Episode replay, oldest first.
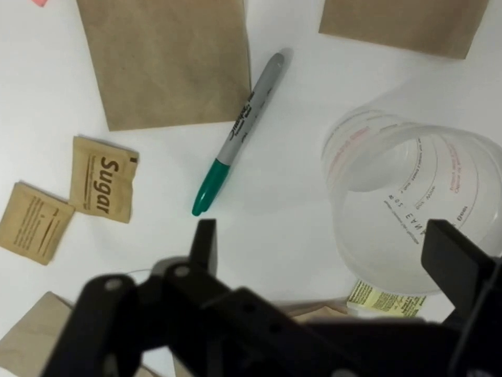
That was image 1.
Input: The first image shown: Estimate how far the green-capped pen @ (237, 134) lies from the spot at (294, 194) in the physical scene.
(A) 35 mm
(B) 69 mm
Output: (B) 69 mm
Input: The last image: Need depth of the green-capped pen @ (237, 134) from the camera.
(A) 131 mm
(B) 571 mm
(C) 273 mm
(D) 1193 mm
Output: (C) 273 mm
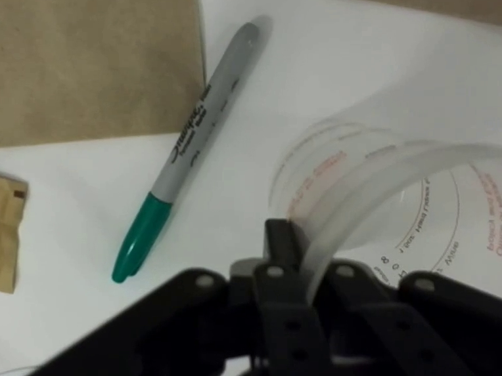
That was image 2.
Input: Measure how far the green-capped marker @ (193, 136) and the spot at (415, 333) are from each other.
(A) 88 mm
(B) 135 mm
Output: (B) 135 mm
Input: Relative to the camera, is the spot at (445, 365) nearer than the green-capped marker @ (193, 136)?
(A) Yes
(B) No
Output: (A) Yes
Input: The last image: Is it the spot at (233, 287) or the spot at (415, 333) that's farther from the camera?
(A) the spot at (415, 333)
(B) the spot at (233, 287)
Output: (B) the spot at (233, 287)
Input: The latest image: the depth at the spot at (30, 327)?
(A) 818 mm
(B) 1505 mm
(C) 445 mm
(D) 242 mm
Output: (D) 242 mm
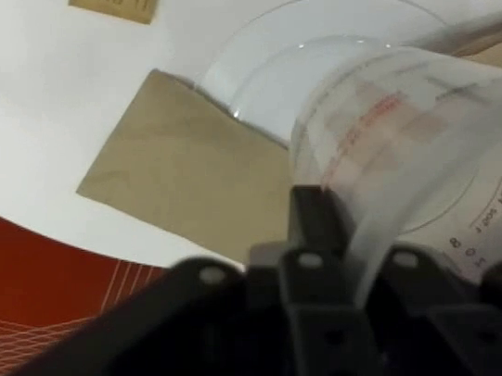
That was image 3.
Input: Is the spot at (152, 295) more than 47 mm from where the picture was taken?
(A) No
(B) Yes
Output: (B) Yes
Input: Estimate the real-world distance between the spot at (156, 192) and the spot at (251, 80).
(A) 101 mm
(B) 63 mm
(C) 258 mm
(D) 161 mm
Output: (A) 101 mm
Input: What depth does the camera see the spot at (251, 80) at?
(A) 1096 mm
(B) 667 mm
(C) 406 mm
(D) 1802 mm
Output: (C) 406 mm
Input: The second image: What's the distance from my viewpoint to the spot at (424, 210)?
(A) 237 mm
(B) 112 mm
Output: (A) 237 mm
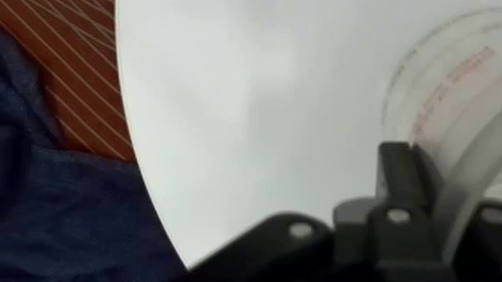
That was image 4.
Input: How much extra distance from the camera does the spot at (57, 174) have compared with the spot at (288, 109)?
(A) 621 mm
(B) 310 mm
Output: (B) 310 mm
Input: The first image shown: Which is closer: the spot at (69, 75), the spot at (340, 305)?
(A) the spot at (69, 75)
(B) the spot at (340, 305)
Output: (A) the spot at (69, 75)
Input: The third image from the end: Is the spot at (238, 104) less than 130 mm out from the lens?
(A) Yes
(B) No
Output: (B) No
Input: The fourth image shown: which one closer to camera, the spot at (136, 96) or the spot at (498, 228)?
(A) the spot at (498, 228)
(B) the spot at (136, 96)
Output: (A) the spot at (498, 228)
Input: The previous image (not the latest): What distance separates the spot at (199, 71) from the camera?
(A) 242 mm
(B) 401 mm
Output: (B) 401 mm
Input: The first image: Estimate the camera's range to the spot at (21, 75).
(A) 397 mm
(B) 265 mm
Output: (B) 265 mm
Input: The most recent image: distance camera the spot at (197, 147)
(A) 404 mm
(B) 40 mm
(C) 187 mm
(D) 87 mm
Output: (A) 404 mm
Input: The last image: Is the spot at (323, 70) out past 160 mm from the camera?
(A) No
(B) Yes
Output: (B) Yes
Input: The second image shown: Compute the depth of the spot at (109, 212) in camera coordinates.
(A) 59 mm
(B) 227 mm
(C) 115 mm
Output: (B) 227 mm
